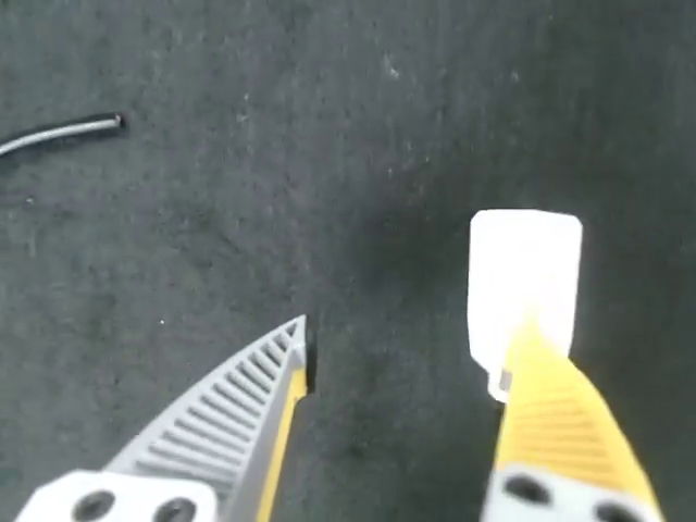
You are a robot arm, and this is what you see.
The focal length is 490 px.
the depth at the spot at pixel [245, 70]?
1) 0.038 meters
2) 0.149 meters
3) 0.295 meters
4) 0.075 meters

2)

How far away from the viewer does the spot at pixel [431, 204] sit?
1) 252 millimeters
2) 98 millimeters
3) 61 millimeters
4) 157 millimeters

4)

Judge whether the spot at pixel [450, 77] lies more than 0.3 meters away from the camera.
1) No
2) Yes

1)

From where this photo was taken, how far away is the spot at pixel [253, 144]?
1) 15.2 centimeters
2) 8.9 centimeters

1)

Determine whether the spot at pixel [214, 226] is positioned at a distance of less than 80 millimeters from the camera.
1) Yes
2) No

2)

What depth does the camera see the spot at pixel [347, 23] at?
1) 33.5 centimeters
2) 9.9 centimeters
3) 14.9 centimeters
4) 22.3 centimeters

3)

